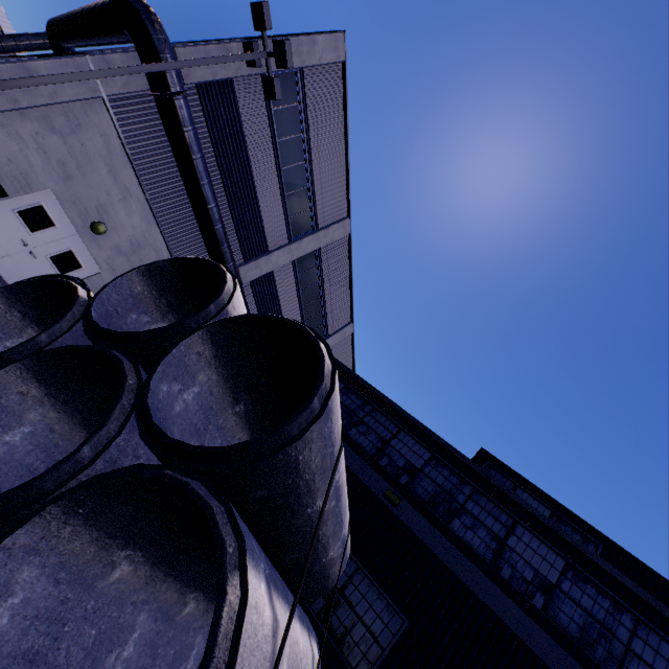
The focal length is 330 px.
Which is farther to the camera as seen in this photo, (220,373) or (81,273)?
(81,273)

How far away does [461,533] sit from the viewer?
876 cm

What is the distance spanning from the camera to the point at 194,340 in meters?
4.01

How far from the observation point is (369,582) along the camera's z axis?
319 inches

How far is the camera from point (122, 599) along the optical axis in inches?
142

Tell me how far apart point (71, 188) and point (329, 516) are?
1252 cm

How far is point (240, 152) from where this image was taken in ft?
44.9

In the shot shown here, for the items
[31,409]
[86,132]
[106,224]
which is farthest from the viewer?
[106,224]

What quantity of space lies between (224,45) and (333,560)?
605 inches

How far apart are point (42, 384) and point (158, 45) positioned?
10.3m

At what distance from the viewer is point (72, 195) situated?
1075cm

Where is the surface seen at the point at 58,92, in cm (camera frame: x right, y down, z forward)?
(-771, -675, 933)

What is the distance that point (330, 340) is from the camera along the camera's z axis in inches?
944

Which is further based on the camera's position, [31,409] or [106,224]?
[106,224]

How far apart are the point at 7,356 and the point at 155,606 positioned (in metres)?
3.51

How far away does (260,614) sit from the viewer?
2.42m

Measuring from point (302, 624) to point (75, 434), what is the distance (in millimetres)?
4035

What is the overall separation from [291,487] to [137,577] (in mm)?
2073

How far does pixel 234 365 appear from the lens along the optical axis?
15.1 ft

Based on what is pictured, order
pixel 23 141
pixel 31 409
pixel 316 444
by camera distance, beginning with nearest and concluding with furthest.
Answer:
pixel 316 444 < pixel 31 409 < pixel 23 141

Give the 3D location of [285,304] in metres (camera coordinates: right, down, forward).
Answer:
(-2.84, -1.74, 19.55)

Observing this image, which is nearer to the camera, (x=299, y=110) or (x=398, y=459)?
(x=398, y=459)

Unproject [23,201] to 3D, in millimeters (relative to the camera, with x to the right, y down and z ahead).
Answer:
(-9406, -4031, 10117)
